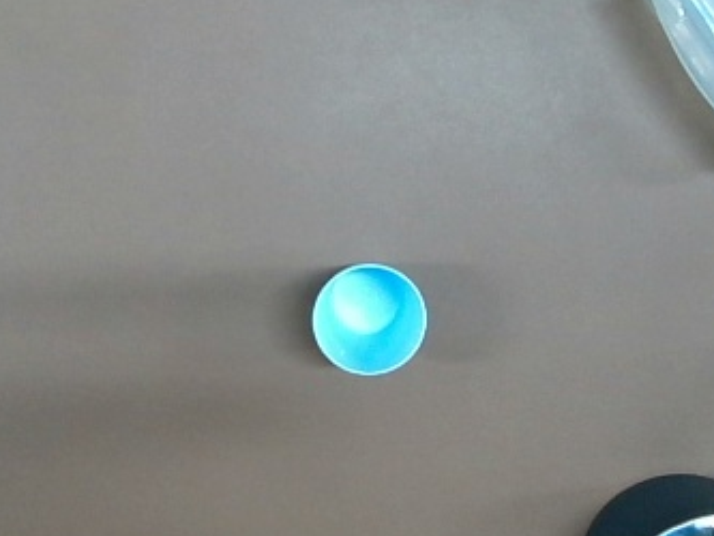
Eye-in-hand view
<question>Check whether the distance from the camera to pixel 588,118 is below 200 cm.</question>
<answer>yep</answer>
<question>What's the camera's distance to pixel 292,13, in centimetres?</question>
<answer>61.0 cm</answer>
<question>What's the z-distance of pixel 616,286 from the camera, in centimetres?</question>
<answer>64.2 cm</answer>
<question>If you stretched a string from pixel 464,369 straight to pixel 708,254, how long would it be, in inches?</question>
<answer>8.0 in</answer>
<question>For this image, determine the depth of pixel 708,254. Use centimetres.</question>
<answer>63.9 cm</answer>
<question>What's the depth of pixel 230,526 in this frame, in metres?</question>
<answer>0.667 m</answer>
